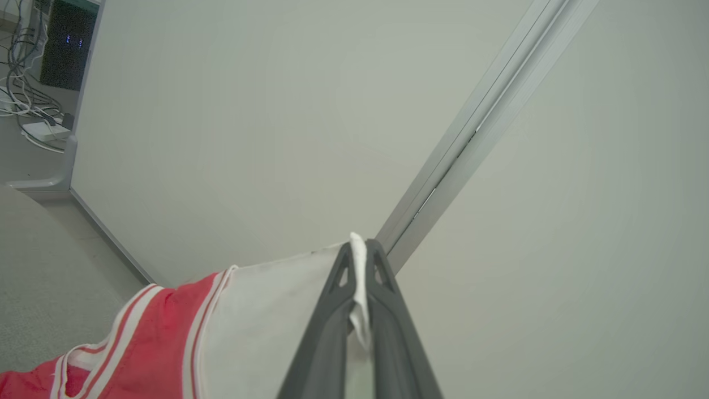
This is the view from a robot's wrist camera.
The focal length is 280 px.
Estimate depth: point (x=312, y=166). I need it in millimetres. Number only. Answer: 548
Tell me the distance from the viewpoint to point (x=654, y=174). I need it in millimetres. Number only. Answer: 346
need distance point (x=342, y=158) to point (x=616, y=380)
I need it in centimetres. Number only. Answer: 54.2
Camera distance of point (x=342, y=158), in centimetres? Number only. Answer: 52.2
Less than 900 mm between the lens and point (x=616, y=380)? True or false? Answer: True
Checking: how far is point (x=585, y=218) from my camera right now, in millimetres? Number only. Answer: 379
